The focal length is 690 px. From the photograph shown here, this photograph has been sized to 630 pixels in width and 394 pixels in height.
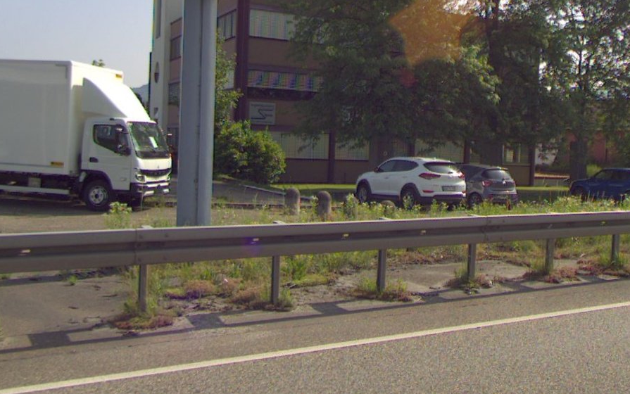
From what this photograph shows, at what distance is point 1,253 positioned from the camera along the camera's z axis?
5430 millimetres

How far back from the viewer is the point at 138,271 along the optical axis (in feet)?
25.2

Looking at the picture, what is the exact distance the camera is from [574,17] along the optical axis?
1313 inches

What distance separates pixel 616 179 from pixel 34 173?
22331 millimetres

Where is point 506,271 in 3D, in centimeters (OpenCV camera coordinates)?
(241, 90, 874)

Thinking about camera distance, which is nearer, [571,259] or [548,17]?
[571,259]

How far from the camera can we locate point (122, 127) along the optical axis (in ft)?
54.0

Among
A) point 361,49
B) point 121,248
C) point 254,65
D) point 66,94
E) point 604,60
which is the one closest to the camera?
point 121,248

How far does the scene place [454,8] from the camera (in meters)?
27.6

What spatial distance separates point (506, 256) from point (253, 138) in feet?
77.0

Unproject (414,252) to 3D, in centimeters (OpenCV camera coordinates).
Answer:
(145, 77, 1009)

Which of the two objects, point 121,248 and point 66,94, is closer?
point 121,248

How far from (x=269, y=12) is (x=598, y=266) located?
2898 centimetres

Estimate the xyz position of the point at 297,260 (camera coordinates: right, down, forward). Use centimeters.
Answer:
(-21, 72, 834)

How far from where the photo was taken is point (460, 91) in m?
26.3

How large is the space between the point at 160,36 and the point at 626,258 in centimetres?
4404

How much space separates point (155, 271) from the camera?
291 inches

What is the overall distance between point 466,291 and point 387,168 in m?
15.0

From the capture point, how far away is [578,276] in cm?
873

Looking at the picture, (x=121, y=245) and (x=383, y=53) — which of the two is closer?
(x=121, y=245)

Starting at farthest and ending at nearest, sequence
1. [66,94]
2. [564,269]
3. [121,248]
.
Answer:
[66,94] → [564,269] → [121,248]

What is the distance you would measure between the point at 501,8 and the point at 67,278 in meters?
27.2

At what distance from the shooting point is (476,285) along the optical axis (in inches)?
314
